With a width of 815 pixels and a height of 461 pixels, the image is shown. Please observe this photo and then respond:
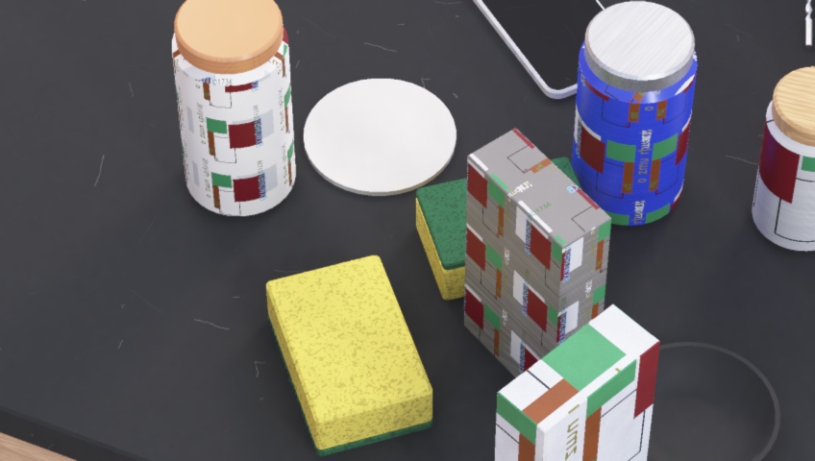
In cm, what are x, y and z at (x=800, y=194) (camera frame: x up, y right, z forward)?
(2.3, 24.8, 164.2)

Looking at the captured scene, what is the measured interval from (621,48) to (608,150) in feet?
0.237

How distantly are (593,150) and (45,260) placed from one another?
0.361m

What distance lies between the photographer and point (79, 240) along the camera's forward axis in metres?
1.700

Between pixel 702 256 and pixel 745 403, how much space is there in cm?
12.6

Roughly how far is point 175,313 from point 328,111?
19.4 cm

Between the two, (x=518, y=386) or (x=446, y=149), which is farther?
(x=446, y=149)

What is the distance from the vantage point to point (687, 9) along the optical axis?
183.2 centimetres

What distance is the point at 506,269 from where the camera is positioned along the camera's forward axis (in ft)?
5.117

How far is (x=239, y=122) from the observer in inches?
64.36

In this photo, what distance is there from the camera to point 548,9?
1821mm

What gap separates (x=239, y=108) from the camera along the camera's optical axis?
1.625 m

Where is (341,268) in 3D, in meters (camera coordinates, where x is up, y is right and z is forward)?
(-0.024, -0.041, 1.635)

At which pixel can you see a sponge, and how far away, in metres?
(349, 355), 1.591 metres

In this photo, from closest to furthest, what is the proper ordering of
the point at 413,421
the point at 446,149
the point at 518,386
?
the point at 518,386, the point at 413,421, the point at 446,149

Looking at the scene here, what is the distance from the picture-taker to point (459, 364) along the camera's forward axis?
1634 mm

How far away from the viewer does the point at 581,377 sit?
4.680ft

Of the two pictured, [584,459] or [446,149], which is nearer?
[584,459]
